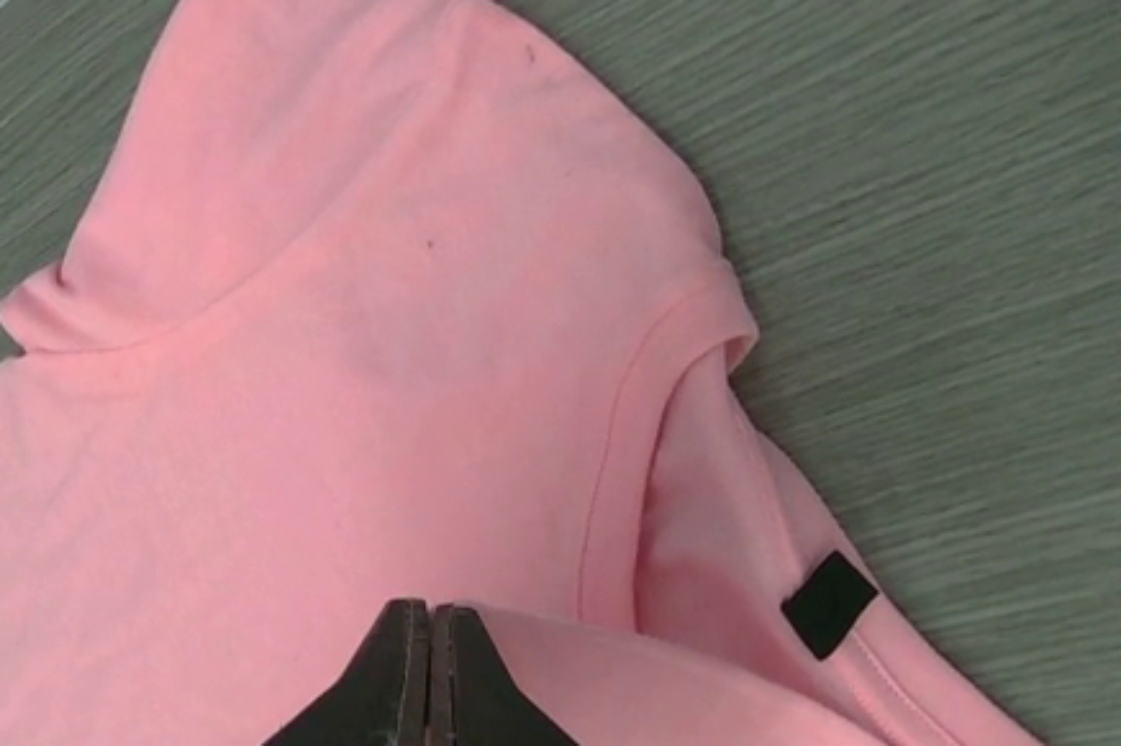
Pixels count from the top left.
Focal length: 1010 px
1. The black neck label less wide than 0.4 in? Yes or no? Answer "skip" if you can't see it.
no
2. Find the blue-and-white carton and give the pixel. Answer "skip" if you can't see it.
skip
